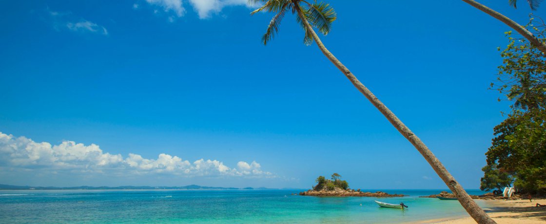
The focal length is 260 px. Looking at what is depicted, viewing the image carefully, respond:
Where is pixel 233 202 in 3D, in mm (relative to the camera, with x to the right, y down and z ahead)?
(-8095, 18425, 53969)

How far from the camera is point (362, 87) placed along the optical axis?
699cm

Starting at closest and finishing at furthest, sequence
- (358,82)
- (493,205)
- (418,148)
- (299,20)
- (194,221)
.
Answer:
(418,148) < (358,82) < (299,20) < (194,221) < (493,205)

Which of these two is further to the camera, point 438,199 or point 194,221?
point 438,199

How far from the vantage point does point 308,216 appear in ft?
83.3

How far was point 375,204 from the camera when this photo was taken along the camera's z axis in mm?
43000

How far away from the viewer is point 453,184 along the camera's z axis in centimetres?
489

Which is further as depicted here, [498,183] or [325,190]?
[325,190]

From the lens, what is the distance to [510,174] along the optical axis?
4794cm

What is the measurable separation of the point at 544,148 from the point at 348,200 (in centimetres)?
4389

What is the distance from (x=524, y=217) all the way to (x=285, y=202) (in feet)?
134

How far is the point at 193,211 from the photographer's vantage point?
113 ft

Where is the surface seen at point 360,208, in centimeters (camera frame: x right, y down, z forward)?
(1167, 1277, 3512)

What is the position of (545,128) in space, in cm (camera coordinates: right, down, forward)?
(1111, 69, 1079)

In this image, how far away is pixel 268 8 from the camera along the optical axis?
1089 centimetres

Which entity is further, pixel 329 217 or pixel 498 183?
pixel 498 183

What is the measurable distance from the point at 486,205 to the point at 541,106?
29676mm

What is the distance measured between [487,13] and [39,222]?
107 feet

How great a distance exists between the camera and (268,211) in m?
33.2

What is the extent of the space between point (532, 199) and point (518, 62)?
119 ft

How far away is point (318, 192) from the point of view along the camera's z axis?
7812 centimetres

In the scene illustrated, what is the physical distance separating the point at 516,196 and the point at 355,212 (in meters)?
30.3

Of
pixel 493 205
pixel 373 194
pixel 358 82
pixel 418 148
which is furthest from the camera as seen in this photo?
pixel 373 194
